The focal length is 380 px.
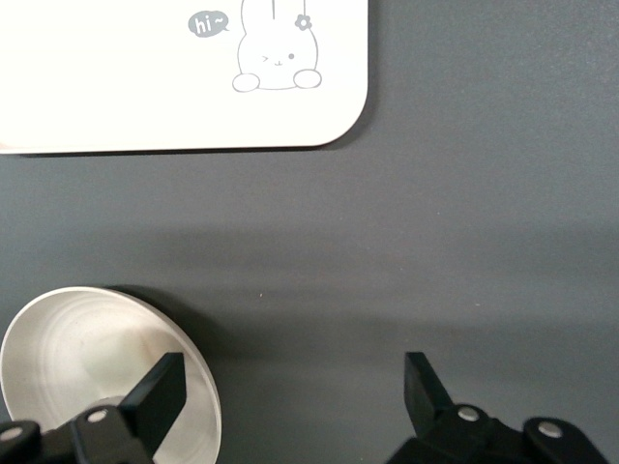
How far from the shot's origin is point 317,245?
25.8 cm

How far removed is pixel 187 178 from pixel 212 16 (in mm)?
106

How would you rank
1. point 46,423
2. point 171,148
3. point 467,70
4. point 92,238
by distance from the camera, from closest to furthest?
point 467,70, point 171,148, point 92,238, point 46,423

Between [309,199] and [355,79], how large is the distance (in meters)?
0.08

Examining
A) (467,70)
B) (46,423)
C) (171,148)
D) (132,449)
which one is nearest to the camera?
(132,449)

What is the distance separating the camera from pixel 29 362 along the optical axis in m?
0.31

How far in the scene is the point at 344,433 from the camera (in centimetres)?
28.6

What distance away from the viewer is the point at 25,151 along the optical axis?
0.905ft

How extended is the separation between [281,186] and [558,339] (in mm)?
207

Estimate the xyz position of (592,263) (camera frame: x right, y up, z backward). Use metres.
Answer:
(0.172, -0.018, -0.227)

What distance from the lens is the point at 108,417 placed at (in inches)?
4.25

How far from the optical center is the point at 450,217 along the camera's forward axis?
0.779 ft

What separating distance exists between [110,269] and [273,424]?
0.588 feet

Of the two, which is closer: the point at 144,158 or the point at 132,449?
the point at 132,449

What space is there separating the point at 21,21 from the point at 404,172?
0.940 feet

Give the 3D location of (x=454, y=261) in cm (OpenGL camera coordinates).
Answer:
(9.2, -1.8, -24.3)

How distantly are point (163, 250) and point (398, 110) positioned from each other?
19.5cm

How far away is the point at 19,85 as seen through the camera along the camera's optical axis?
0.27 m

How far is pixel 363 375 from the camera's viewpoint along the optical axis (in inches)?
10.73

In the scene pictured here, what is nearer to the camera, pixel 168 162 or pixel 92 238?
pixel 168 162

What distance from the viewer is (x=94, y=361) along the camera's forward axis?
314 mm

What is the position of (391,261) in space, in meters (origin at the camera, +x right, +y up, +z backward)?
(0.053, -0.019, -0.251)
